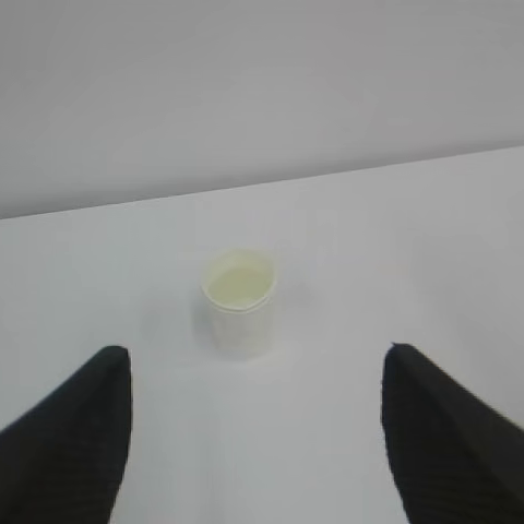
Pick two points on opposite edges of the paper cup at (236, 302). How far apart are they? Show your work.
Actual size ≈ 9.9 cm
Opposite edges: (233, 354), (241, 248)
Size in the image = √((241 - 233)² + (354 - 248)²) = 106 px
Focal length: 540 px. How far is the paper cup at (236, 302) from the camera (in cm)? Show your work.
Depth = focal length · actual size / size in the image = 540 · 9.9 / 106 = 50.4 cm
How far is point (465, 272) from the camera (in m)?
0.568
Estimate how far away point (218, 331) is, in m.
0.482
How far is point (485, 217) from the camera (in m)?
0.634
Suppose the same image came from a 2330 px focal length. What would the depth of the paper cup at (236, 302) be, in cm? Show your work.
Depth = focal length · actual size / size in the image = 2330 · 9.9 / 106 = 217.6 cm
